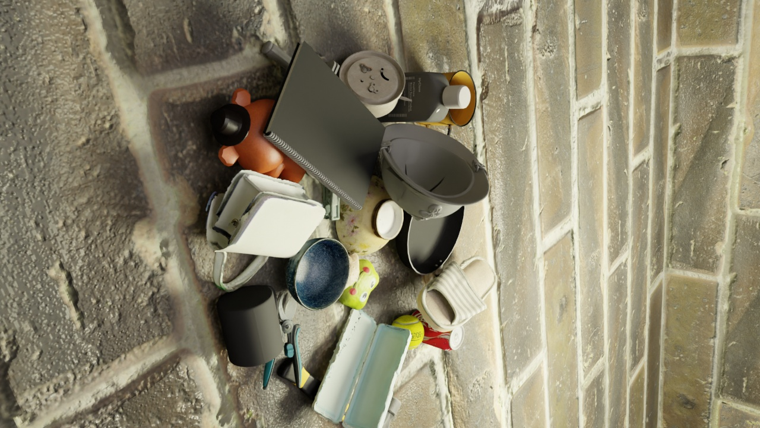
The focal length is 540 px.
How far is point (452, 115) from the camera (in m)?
0.972
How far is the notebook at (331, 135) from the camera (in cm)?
76.9
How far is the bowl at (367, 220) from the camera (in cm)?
95.1
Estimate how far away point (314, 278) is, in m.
0.824
